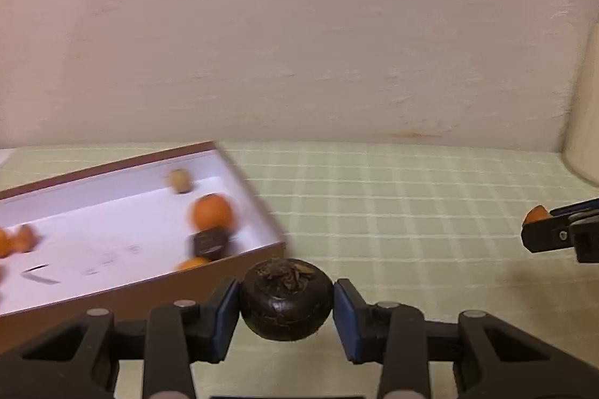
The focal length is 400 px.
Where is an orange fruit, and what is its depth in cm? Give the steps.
Location: (212, 212)
Edge pixels: (191, 212), (232, 212)
Size in the image = 232 - 191 = 41 px
Real size ≈ 3.6 cm
Distance = focal length · real size / size in the image = 400 · 3.6 / 41 = 35.1 cm
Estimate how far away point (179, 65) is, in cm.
53.0
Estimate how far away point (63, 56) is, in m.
0.53
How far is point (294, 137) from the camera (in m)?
0.57
